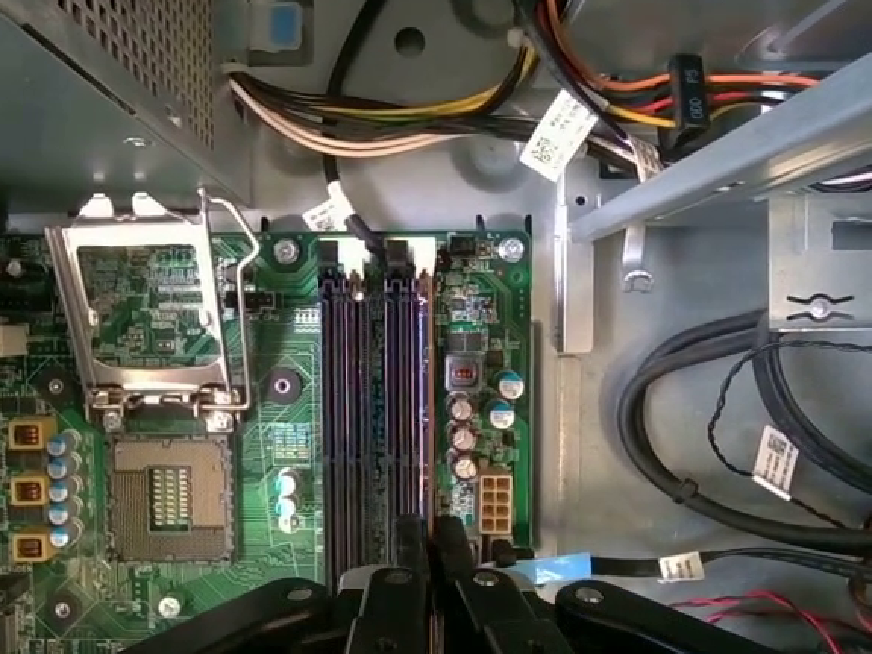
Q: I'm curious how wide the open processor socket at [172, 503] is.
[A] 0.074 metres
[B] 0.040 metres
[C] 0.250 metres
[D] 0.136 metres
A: B
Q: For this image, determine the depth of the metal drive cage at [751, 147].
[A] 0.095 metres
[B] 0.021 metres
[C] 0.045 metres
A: A
